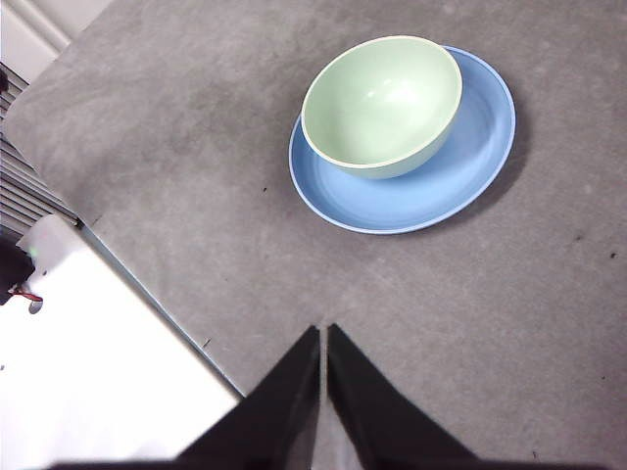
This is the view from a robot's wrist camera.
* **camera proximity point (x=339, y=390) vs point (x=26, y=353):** point (x=339, y=390)
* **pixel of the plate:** (x=469, y=166)
